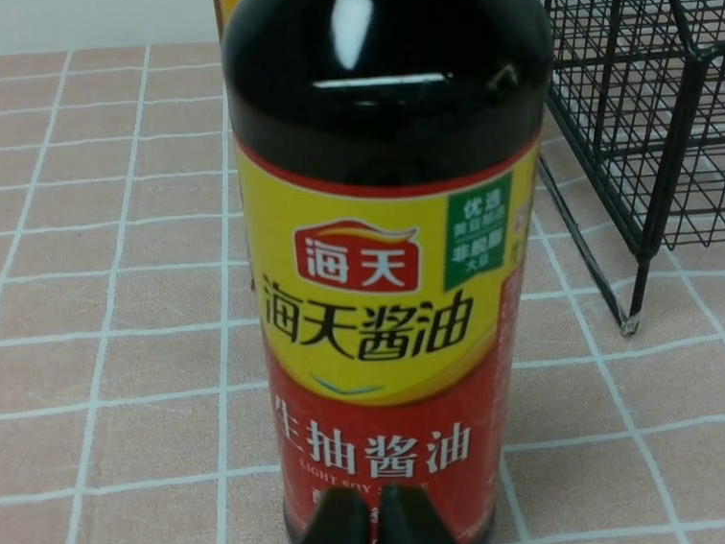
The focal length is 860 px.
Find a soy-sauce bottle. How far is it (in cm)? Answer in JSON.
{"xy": [386, 70], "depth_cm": 14.6}
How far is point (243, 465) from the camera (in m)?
0.303
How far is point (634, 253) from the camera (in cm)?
35.0
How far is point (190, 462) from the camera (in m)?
0.304
